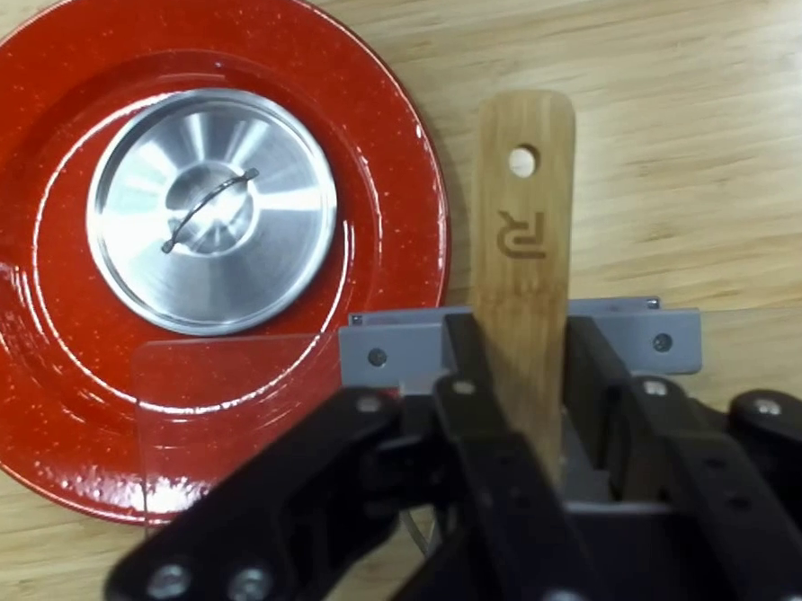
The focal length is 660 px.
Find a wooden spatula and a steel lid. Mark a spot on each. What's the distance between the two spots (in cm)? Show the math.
Wooden spatula: at (520, 204), depth ~ 15.8 cm
Steel lid: at (212, 202), depth ~ 31.7 cm
Offset in the image plane ~ 12.2 cm
Depth offset = 31.7 - 15.8 = 15.9 cm
Total distance = sqrt(offset in the image plane**2 + depth offset**2) = sqrt(12.2**2 + 15.9**2) = 20.0 cm
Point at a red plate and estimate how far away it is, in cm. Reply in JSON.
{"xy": [29, 337], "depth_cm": 31.5}
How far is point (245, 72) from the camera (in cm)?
32.1
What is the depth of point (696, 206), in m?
0.31
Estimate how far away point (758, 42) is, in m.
0.32
